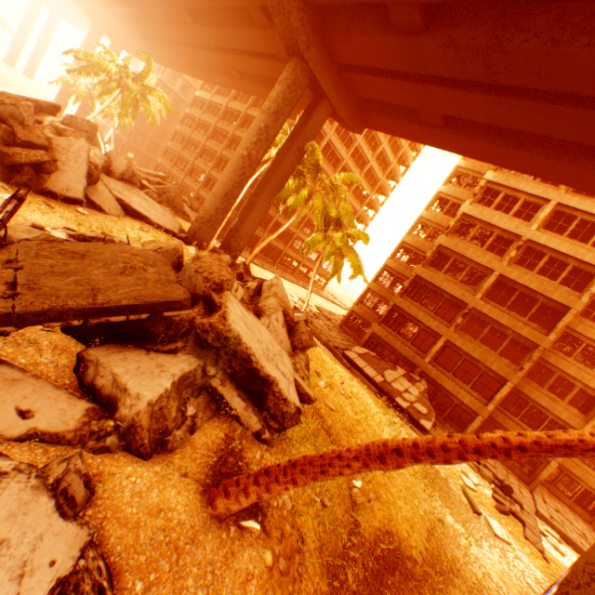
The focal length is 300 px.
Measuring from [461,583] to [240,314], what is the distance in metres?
11.3

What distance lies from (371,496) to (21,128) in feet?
60.8

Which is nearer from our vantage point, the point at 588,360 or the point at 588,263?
the point at 588,263

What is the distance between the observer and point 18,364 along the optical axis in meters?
4.65

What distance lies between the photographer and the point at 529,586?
11.6 m

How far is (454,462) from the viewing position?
12.3 ft

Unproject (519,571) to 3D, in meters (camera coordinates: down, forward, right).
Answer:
(11.01, 11.97, 8.92)

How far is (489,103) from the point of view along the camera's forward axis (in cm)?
1436

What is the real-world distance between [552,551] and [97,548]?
20968 millimetres

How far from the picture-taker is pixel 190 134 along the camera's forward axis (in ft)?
149

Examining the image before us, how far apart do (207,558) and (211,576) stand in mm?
229

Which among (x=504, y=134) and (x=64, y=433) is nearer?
(x=64, y=433)

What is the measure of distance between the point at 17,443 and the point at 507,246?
30.8 m

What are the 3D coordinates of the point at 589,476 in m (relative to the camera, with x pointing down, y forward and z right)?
(14.30, 23.77, 23.36)

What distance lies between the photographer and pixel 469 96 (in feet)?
48.2

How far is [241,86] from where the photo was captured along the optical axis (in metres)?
33.5

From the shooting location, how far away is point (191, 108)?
156ft

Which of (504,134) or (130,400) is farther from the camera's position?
(504,134)

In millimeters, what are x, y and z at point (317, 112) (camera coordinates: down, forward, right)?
(-12833, 20688, 1390)

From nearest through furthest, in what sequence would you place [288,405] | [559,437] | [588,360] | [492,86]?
[559,437], [288,405], [492,86], [588,360]

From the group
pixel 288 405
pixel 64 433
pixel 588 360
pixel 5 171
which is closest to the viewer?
pixel 64 433

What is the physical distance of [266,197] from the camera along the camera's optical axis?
21828 millimetres

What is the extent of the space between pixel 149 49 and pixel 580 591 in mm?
65829
